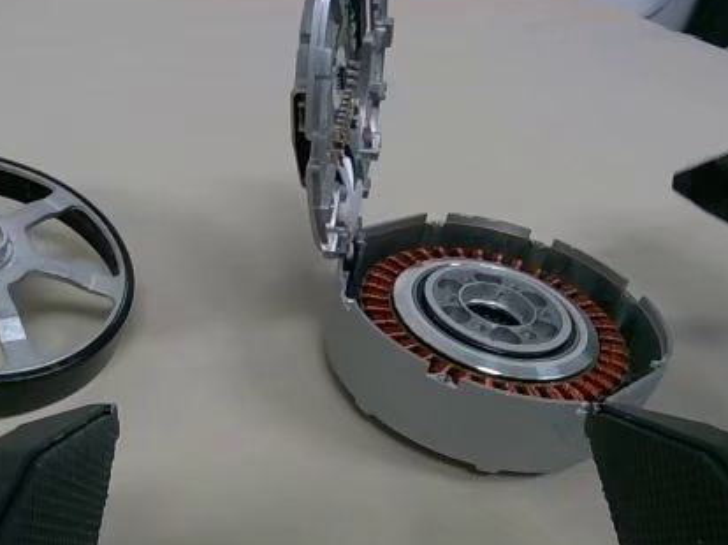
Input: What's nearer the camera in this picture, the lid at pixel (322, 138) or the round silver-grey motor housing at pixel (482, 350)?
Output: lid
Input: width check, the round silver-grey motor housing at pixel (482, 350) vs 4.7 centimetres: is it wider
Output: Yes.
